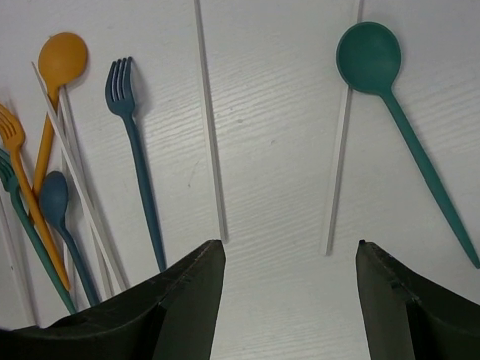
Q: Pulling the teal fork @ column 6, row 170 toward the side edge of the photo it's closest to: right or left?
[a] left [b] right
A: a
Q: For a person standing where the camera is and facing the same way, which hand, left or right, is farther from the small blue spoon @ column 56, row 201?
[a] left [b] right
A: b
